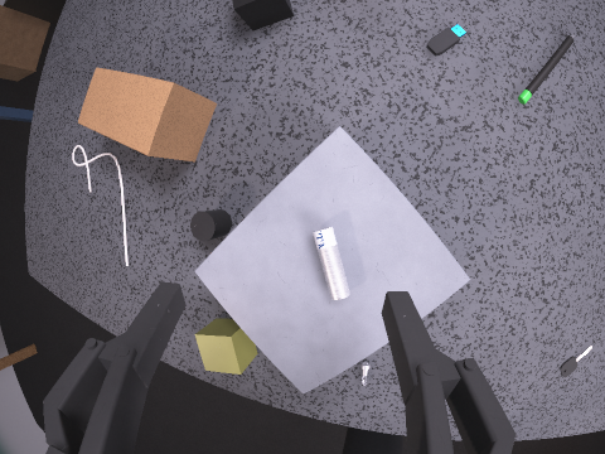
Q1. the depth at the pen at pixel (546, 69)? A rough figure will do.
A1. approximately 19 cm

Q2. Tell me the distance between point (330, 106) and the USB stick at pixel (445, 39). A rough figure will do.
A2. approximately 13 cm

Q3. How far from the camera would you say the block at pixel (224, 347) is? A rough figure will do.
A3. approximately 27 cm

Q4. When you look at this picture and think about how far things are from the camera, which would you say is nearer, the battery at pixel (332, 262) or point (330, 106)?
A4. the battery at pixel (332, 262)

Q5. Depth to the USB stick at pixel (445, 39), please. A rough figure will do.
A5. approximately 21 cm

